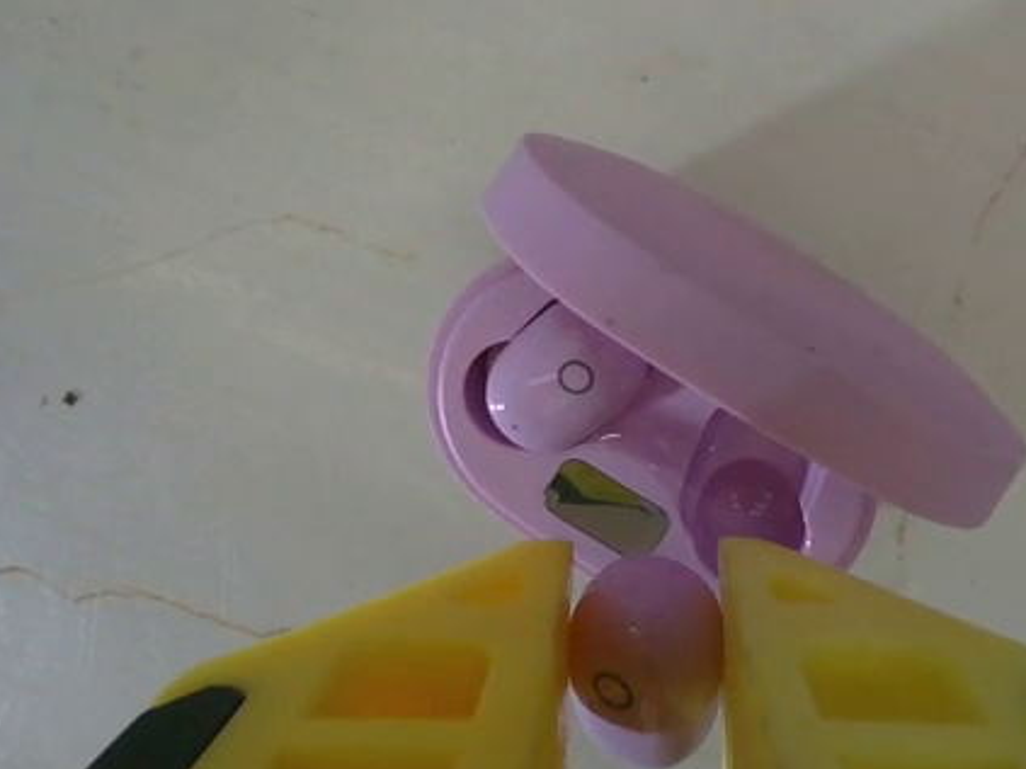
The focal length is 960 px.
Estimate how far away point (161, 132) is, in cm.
13.6
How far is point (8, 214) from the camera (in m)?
0.141
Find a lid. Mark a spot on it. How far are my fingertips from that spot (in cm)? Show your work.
Where the fingertips would meet: pixel (649, 590), depth ≈ 9.4 cm
Lid: pixel (707, 297), depth ≈ 8.1 cm
Ahead = object depth - fingertip depth = 8.1 - 9.4 = -1.3 cm
Right of the fingertips ≈ 0.5 cm
Down from the fingertips ≈ -3.0 cm
Distance = √(ahead² + right² + down²) = √((-1.3)² + 0.5² + (-3.0)²) = 3.3 cm
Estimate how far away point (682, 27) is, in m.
0.125
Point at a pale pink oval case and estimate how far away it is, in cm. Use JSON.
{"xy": [782, 382], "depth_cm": 8.2}
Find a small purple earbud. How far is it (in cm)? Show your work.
Pixel: (561, 377)
Edges: (513, 337), (601, 425)
Size in the image = √((601 - 513)² + (425 - 337)²) = 124 px
Physical size ≈ 1.5 cm
Distance from the camera = focal length · physical size / size in the image = 960 · 1.5 / 124 = 11.6 cm
